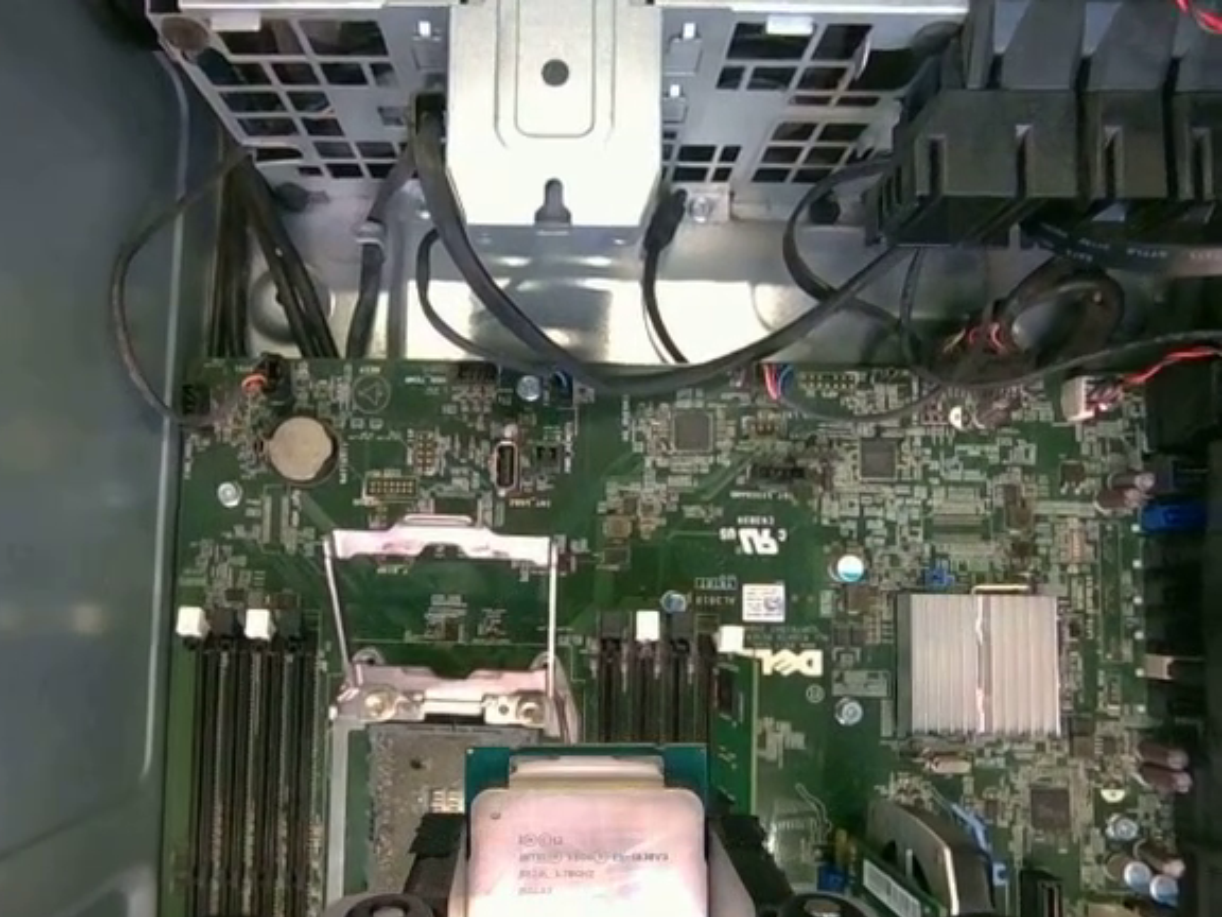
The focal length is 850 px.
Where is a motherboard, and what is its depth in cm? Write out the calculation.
Position in the image: (875, 610)
Endpoints: (176, 643), (1137, 663)
Size in pixels = √((1137 - 176)² + (663 - 643)²) = 961 px
Real size ≈ 29.2 cm
Depth = focal length · real size / size in pixels = 850 · 29.2 / 961 = 25.8 cm
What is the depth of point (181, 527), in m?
0.266
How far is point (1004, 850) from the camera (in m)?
0.252
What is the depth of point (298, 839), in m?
0.256
